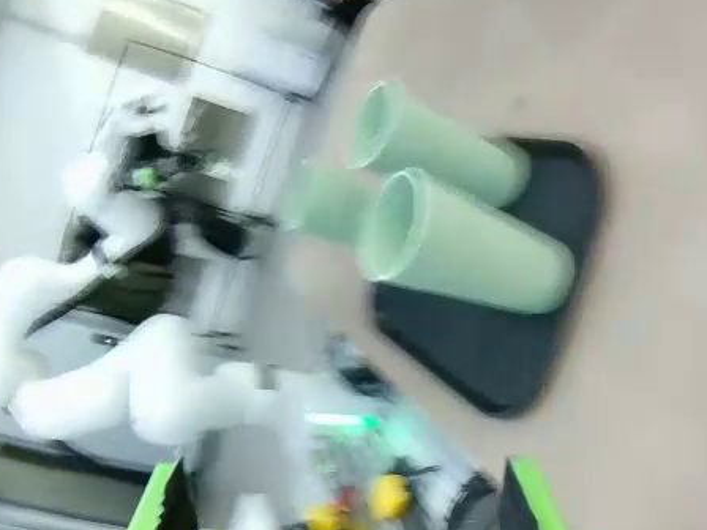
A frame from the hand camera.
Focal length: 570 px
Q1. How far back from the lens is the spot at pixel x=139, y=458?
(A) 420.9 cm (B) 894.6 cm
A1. A

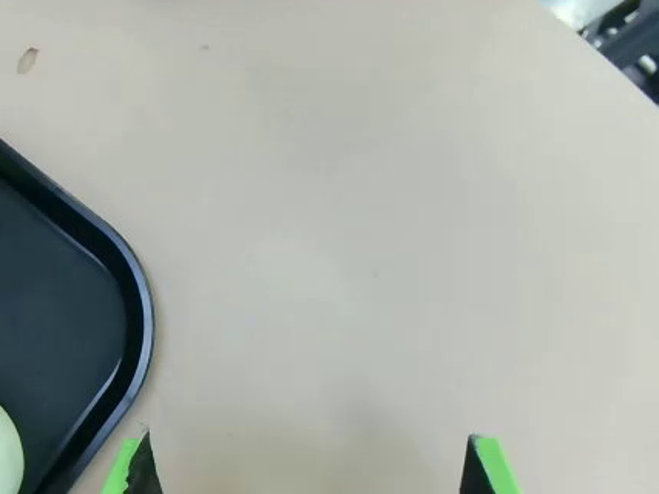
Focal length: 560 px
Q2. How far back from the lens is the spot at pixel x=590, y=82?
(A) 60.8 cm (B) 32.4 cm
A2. B

